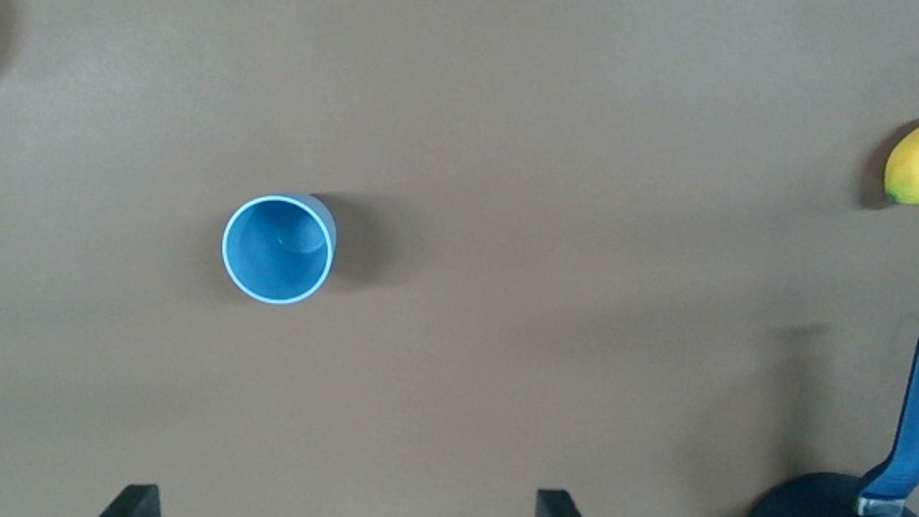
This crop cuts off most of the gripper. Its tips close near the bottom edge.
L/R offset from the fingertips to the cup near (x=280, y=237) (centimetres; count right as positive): -8.7
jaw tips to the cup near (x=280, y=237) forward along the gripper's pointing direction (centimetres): 40.4
